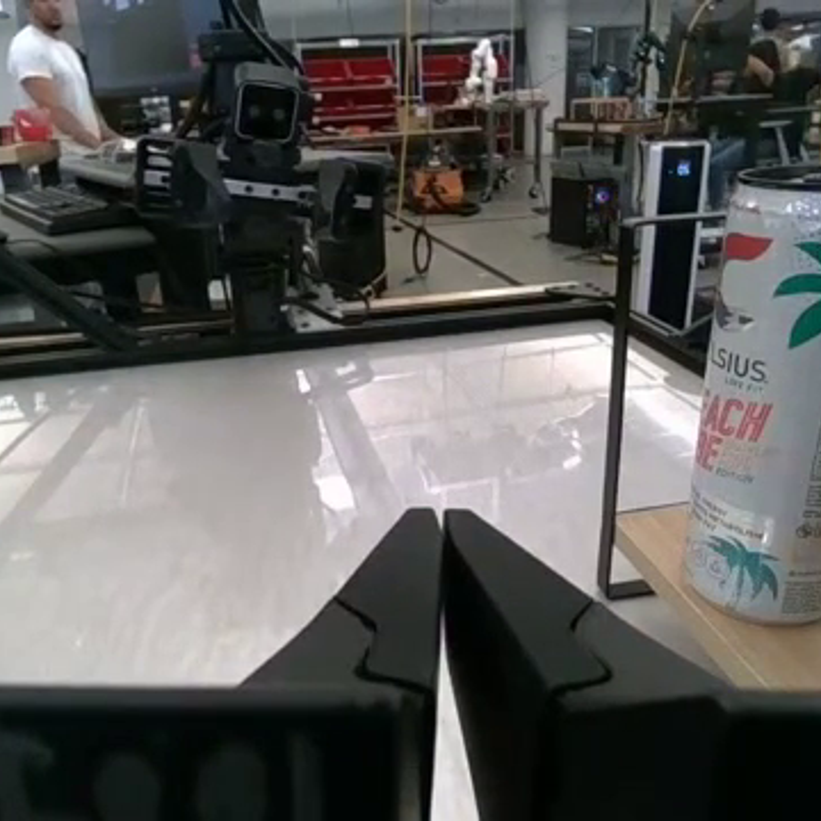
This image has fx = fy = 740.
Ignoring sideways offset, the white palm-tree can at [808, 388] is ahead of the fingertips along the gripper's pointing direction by 135 millimeters.
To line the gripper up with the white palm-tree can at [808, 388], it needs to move 134 millimeters right.
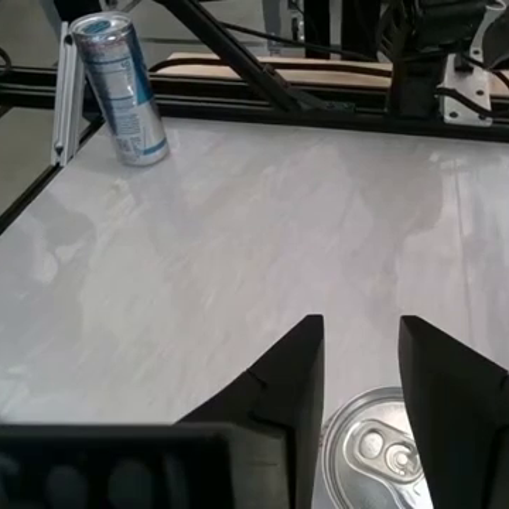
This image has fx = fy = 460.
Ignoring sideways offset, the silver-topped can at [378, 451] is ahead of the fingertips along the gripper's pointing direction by 26 millimeters.
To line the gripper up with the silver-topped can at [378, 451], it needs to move 9 millimeters right.
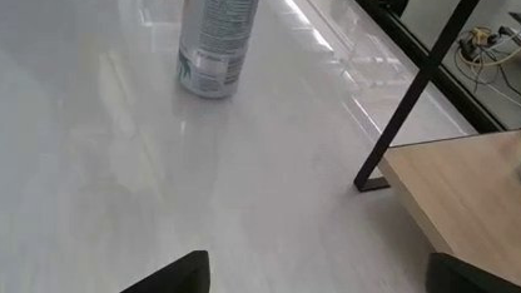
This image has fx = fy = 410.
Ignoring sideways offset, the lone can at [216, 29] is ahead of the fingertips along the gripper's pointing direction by 257 millimeters.
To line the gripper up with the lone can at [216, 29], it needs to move 64 millimeters left.
